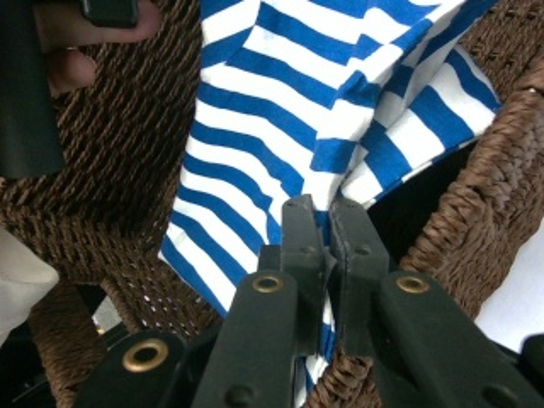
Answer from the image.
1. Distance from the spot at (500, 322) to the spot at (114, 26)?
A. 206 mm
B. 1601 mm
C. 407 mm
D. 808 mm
A. 206 mm
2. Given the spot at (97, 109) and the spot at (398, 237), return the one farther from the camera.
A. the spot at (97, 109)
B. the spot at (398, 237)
A. the spot at (97, 109)
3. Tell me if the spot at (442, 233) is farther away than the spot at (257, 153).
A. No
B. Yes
A. No
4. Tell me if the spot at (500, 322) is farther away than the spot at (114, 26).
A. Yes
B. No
A. Yes
